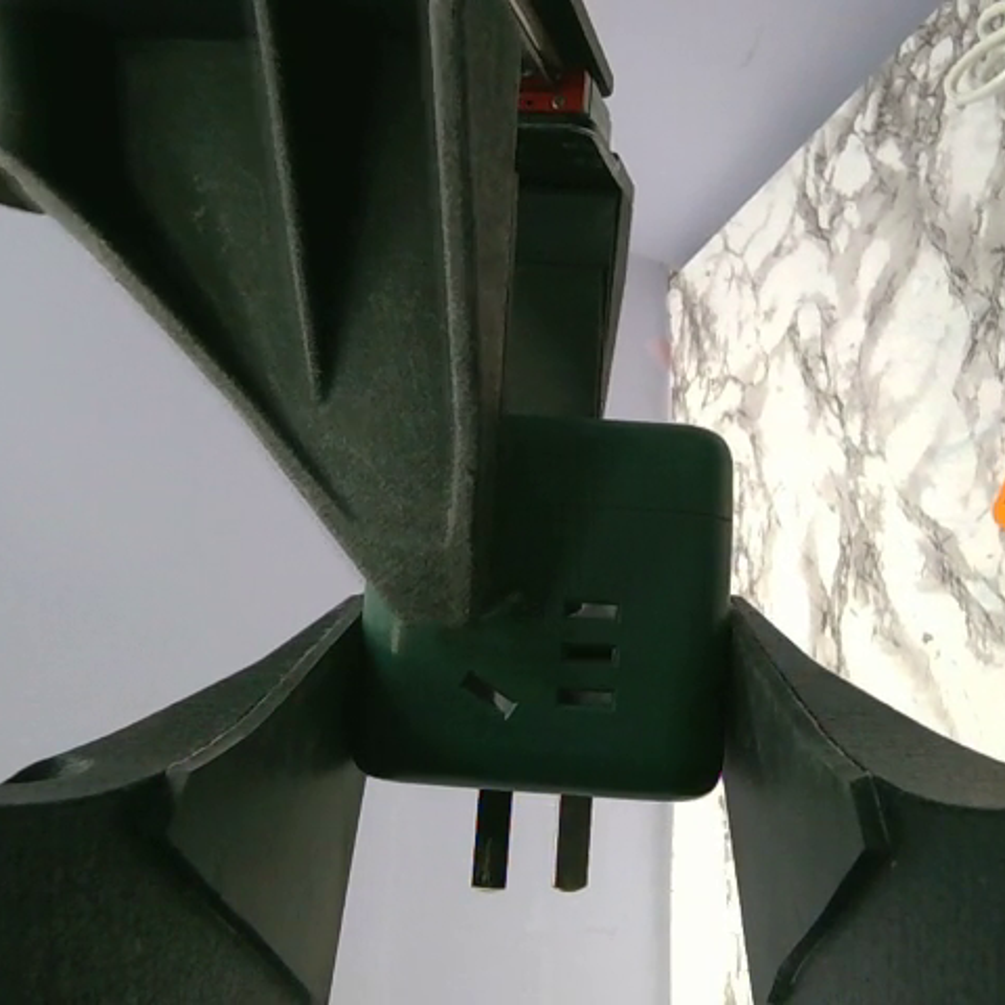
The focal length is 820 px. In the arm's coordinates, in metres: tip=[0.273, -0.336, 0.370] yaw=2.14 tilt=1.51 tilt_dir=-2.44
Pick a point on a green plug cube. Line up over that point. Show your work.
Green plug cube: pixel (618, 493)
Going straight down, the gripper lands: right of the picture
Error right in the picture ≈ 0.035 m, ignoring height (the point only appears left of the landing spot because of the viewpoint)
Error up in the picture ≈ 0.005 m
Picture right, in the arm's axes = (cos(yaw), sin(yaw)) = (cos(2.14), sin(2.14)) = (-0.539, 0.842)
Picture up, in the arm's axes = (-sin(yaw), cos(yaw)) = (-0.842, -0.539)
Move = error right × picture right + error up × picture up = 0.035 × (-0.539, 0.842) + 0.005 × (-0.842, -0.539) = (-0.023, 0.027) m
New position = tip + move = (0.273, -0.336) + (-0.023, 0.027) = (0.250, -0.309) m
Distance to move = √((-0.023)² + 0.027²) = 0.035 m
Lined up before moving (within 0.02 m)? 0.035 ≥ 0.02, so no
